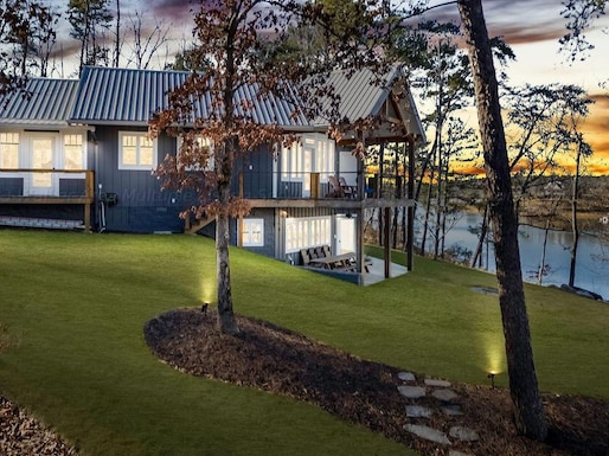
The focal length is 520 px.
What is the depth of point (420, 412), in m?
6.969
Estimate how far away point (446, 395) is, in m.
7.588
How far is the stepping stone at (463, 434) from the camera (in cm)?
641.8
